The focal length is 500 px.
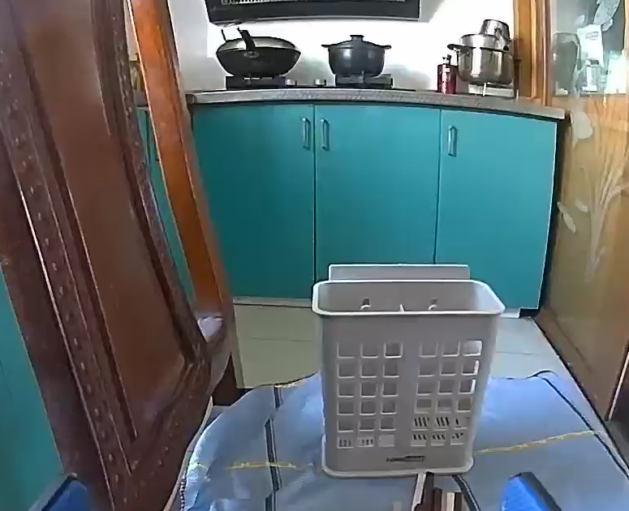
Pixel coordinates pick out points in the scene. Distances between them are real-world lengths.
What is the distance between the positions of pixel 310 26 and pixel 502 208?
1053mm

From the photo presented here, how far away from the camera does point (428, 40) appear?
6.259 feet

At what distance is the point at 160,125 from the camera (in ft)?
1.404

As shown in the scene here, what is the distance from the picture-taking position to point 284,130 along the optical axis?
1.610 meters

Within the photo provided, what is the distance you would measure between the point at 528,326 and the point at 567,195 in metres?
0.488

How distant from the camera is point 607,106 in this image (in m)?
1.205

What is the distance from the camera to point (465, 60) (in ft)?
5.971

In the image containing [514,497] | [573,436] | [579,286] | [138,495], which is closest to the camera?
[514,497]

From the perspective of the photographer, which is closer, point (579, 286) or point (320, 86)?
point (579, 286)

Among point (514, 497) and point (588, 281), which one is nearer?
point (514, 497)

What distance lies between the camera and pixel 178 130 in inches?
16.97

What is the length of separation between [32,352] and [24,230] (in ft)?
0.199

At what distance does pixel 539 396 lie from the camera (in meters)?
0.491

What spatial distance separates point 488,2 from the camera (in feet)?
6.052

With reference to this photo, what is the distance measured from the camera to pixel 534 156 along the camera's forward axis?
5.072 ft

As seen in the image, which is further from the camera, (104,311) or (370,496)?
(370,496)

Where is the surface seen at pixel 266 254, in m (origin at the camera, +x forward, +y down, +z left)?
(1.737, -0.006, 0.165)

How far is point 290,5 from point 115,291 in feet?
6.154

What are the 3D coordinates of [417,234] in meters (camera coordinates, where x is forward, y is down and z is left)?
(1.668, -0.078, -0.345)

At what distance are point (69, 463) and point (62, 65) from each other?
22.3 cm

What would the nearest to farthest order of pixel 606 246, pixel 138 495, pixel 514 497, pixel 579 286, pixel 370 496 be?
pixel 514 497, pixel 138 495, pixel 370 496, pixel 606 246, pixel 579 286

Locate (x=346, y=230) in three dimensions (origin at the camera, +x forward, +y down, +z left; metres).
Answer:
(1.688, -0.085, -0.109)

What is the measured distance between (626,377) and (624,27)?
3.013 feet
